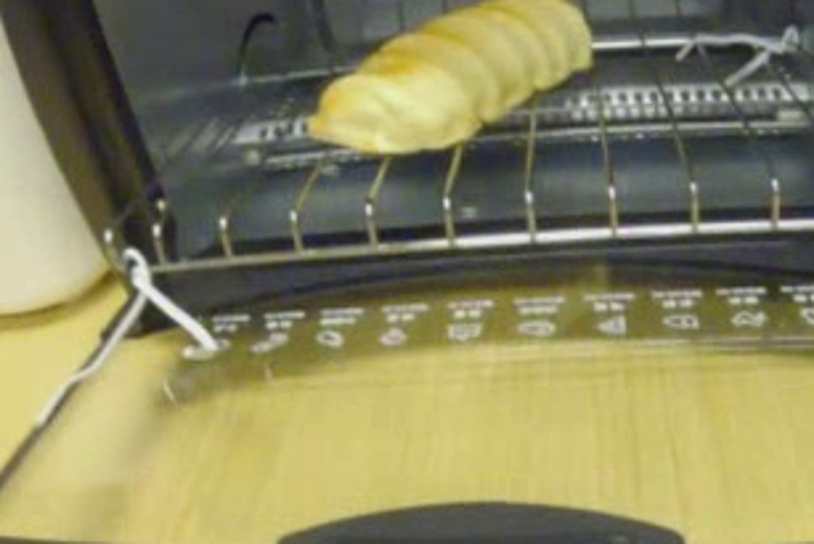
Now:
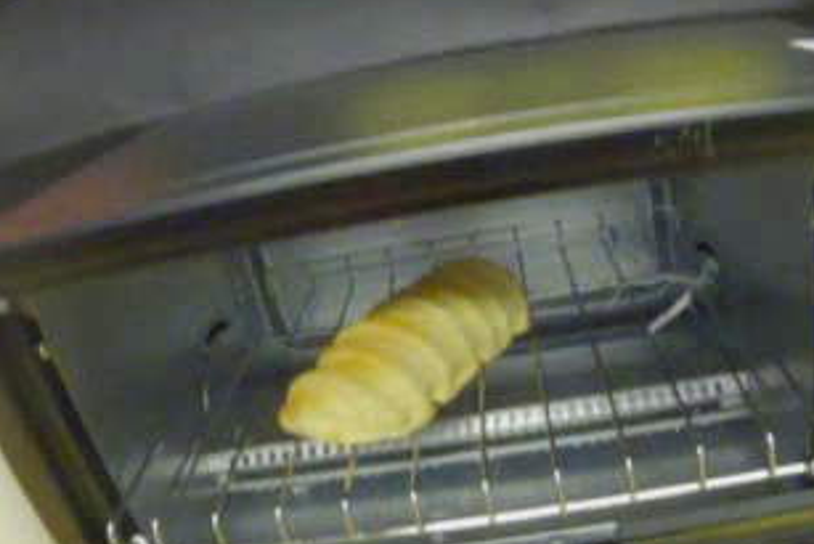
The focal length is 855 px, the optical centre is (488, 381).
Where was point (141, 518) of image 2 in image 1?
[167, 200]
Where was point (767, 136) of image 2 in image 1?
out of view
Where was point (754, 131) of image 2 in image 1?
out of view
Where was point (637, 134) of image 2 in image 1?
out of view
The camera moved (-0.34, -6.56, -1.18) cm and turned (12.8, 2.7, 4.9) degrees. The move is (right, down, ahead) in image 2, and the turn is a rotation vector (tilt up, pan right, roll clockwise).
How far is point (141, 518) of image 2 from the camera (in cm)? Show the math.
Same point in image 1: (167, 200)
Lens distortion: too large to triangulate
Estimated depth ≈ 28.8 cm
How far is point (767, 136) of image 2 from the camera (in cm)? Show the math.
Same point in image 1: out of view, so can't triangulate
Estimated depth ≈ 19.7 cm
